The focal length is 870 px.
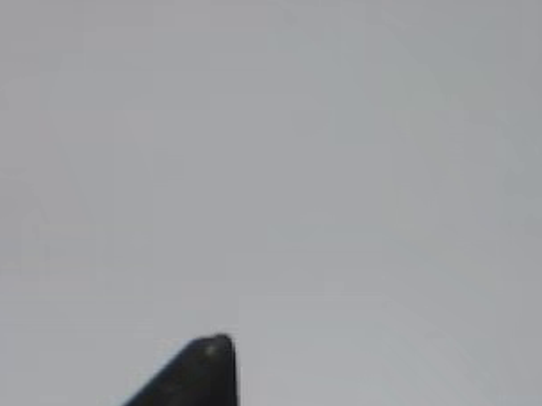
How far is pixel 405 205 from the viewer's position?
1.430 feet

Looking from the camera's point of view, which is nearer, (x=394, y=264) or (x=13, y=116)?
(x=394, y=264)

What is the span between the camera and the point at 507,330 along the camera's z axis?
38.3cm

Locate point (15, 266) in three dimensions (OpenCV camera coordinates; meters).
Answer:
(-0.122, 0.030, 0.449)

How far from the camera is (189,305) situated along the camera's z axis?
41.8 cm

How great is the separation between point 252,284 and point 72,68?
19.8 centimetres

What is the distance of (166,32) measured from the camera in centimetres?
54.8

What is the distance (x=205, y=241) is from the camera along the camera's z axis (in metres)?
0.441

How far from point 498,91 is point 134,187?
0.204 meters

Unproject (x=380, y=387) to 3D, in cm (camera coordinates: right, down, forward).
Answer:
(4.7, 7.9, 37.6)

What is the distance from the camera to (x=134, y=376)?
39.9 centimetres

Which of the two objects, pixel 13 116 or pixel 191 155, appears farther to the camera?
pixel 13 116

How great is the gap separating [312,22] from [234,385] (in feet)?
1.448

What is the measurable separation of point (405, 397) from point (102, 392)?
0.131 metres

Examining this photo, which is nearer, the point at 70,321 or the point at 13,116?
the point at 70,321

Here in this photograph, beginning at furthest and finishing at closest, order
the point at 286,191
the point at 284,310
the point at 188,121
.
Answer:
the point at 188,121 → the point at 286,191 → the point at 284,310

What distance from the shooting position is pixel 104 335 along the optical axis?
41.5cm

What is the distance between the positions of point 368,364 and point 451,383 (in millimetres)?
37

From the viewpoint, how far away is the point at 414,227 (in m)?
0.427

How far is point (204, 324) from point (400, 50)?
0.675 ft

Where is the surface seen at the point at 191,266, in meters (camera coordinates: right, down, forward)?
(-0.038, 0.030, 0.432)

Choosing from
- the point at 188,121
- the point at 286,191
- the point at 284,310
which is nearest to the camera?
the point at 284,310

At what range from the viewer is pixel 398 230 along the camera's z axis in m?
0.427
